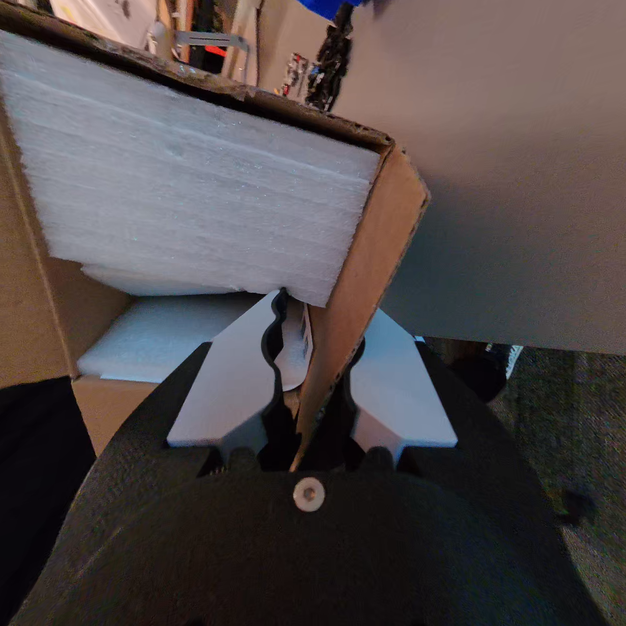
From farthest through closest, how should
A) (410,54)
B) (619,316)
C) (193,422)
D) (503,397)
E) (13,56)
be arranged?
(503,397) > (410,54) > (619,316) > (13,56) > (193,422)

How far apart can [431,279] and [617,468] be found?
2.847ft

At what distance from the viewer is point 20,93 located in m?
0.091

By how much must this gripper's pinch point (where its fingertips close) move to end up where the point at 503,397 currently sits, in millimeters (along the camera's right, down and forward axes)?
(608, 283, 684)

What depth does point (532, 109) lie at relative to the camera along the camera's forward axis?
135mm

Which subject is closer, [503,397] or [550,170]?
[550,170]

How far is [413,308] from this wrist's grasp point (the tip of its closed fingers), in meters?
0.093

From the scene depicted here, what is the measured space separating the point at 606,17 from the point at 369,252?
147 mm

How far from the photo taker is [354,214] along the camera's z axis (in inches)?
4.66

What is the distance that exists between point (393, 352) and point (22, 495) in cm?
44.7

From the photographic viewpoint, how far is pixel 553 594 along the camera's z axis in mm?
40

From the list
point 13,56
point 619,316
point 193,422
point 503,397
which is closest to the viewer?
point 193,422

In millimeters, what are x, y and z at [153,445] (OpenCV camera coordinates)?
(-37, 31, 61)

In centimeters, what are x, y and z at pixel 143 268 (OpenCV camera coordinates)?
(-8.4, -2.2, 13.0)

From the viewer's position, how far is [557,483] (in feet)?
2.373

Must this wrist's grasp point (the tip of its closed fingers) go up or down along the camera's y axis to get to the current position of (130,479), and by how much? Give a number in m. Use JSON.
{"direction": "down", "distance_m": 0.050}

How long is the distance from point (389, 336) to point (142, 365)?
137 mm

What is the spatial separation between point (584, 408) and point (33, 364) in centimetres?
102.0

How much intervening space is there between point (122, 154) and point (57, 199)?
0.120 feet

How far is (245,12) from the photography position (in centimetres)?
57.2

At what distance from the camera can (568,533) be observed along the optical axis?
695 mm

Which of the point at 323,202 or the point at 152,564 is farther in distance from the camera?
the point at 323,202

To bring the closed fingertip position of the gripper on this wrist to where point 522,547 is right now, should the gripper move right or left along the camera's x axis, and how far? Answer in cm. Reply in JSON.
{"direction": "right", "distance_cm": 3.6}

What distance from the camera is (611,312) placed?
11.3 cm

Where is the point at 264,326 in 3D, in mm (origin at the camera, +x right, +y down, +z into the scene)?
(-18, 5, 99)

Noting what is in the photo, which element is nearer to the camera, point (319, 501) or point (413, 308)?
point (319, 501)

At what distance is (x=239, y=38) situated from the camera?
0.530 m
